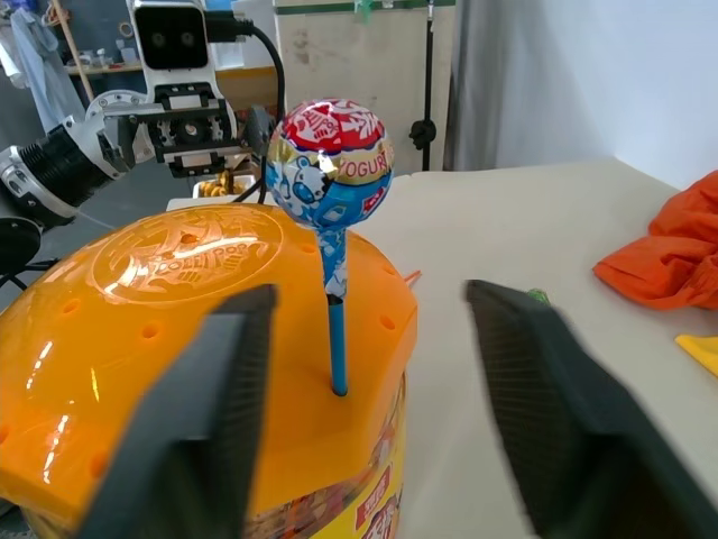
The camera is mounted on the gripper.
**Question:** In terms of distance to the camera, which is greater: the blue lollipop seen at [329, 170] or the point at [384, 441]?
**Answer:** point at [384, 441]

